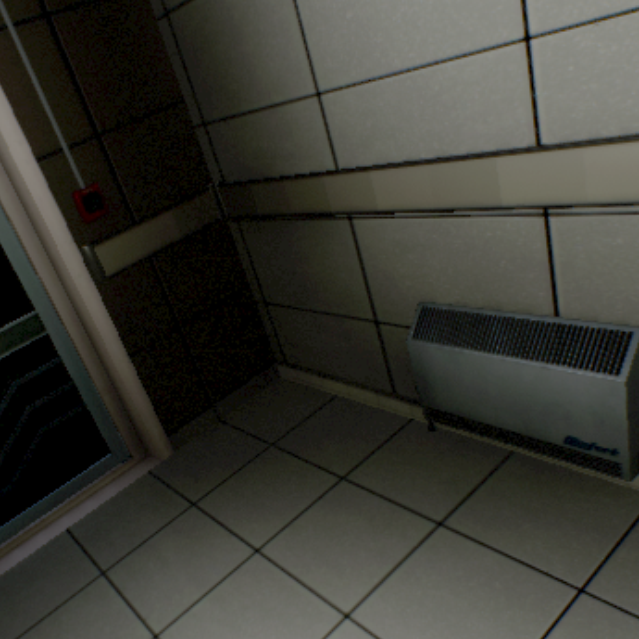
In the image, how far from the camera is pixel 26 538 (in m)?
2.72

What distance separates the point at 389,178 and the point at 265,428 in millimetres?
1470

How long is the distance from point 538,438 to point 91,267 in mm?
1995

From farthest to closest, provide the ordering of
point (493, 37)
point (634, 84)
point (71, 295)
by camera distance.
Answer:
point (71, 295)
point (493, 37)
point (634, 84)

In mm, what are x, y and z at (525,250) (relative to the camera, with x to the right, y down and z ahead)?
(636, -205, 2047)

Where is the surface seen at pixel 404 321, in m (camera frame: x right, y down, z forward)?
(0.34, 0.02, 2.59)

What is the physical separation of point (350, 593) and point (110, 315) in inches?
66.1

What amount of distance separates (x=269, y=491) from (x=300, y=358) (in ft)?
3.00

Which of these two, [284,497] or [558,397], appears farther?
[284,497]

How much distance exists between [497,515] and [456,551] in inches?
8.4

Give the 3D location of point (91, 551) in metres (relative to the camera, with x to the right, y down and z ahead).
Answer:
(-1.05, 1.07, 2.52)

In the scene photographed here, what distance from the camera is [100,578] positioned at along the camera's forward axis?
7.68 ft

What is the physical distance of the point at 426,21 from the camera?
1.91 m

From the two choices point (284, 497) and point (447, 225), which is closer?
point (447, 225)

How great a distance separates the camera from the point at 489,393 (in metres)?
2.25

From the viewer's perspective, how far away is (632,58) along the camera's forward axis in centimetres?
161

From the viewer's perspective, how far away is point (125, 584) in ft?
7.48

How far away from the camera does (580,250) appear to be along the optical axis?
75.6 inches

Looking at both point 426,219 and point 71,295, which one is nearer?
point 426,219

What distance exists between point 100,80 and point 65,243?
0.75 meters

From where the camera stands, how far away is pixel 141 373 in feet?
9.64

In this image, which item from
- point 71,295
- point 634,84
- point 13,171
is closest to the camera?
point 634,84

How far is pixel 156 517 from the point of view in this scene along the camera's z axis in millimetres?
2627
